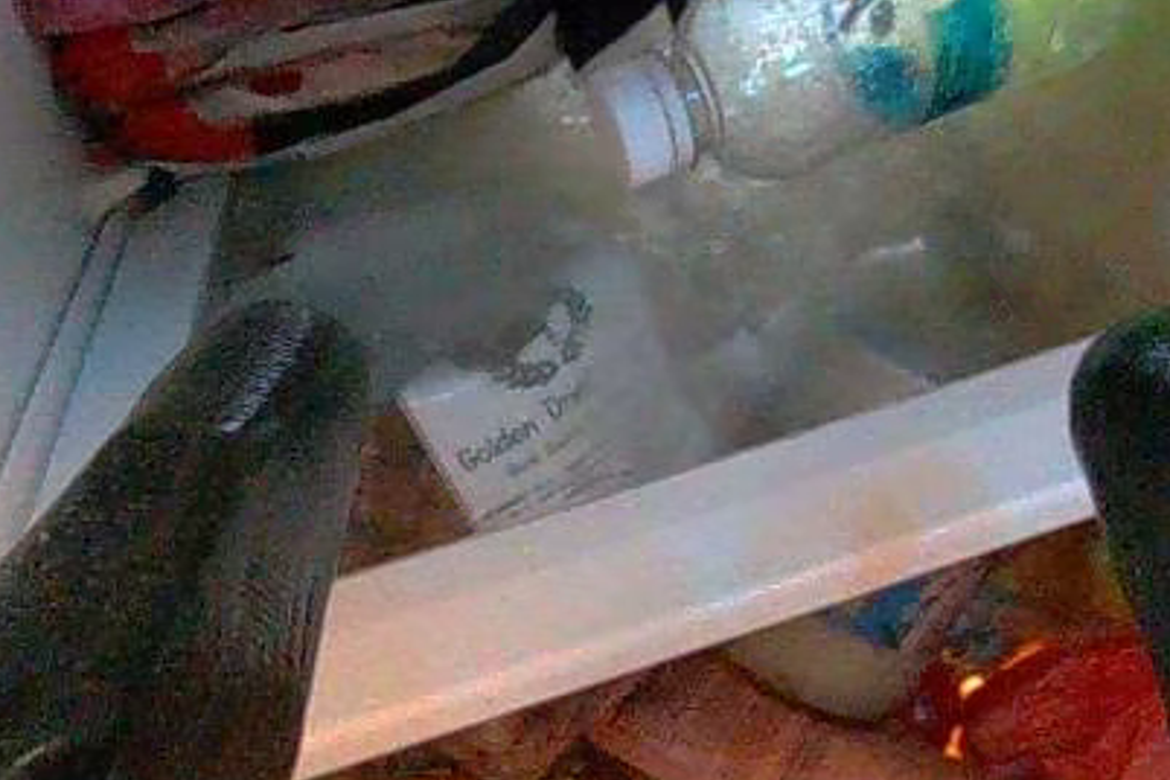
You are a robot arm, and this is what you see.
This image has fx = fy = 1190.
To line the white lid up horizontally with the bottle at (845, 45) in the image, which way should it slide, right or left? Right
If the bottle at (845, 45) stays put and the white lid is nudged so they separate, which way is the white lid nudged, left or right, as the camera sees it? Left
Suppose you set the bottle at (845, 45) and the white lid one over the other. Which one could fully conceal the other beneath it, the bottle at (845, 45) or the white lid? The bottle
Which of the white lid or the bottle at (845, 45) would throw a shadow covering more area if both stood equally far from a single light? The bottle
